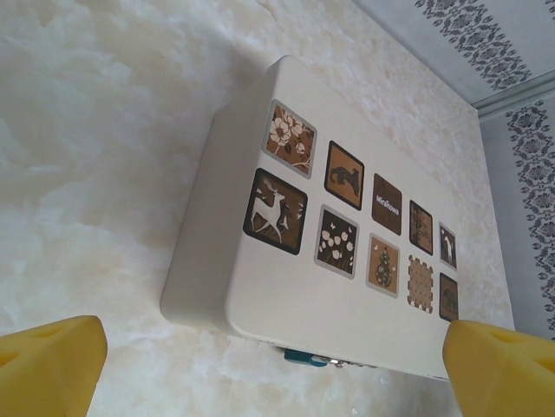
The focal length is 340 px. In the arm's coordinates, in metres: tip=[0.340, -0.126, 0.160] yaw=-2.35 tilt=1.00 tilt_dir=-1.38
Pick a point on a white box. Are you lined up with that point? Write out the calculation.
White box: pixel (266, 290)
Going straight down, the gripper lands at: (107, 327)
Gap right in the picture: about 0.050 m
Gap up in the picture: about 0.019 m
Picture right, in the arm's axes = (cos(yaw), sin(yaw)) = (cos(-2.35), sin(-2.35)) = (-0.703, -0.711)
Picture up, in the arm's axes = (-sin(yaw), cos(yaw)) = (0.711, -0.703)
Move = gap right * picture right + gap up * picture up = 0.050 * (-0.703, -0.711) + 0.019 * (0.711, -0.703) = (-0.022, -0.049) m
New position = tip + move = (0.340, -0.126) + (-0.022, -0.049) = (0.318, -0.175) m
Distance to move = sqrt((-0.022)^2 + (-0.049)^2) = 0.054 m
Lined up (within 0.02 m)? 0.054 >= 0.02, so no
